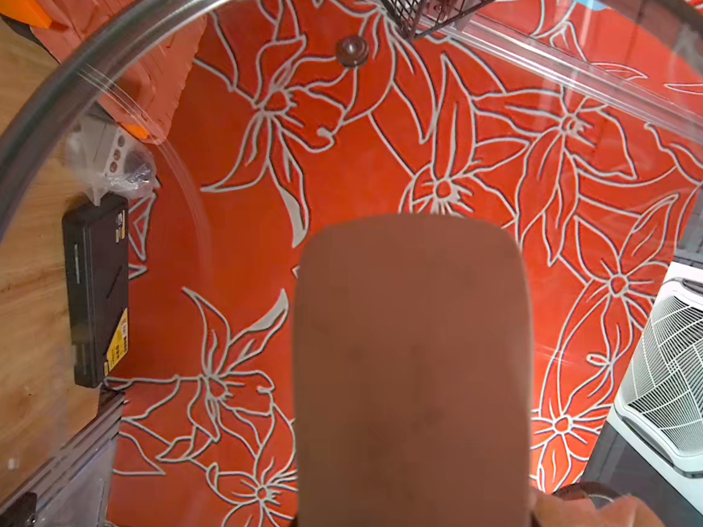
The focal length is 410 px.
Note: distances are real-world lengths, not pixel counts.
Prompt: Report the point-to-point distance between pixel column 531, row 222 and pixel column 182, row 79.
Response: 579 mm

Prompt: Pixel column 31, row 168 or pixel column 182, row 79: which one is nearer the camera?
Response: pixel column 31, row 168

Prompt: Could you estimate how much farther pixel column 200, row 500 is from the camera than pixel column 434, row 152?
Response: 128 mm

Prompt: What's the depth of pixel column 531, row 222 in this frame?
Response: 707 mm

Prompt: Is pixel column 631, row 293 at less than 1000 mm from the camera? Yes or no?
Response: yes

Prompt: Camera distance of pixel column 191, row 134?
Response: 719 mm

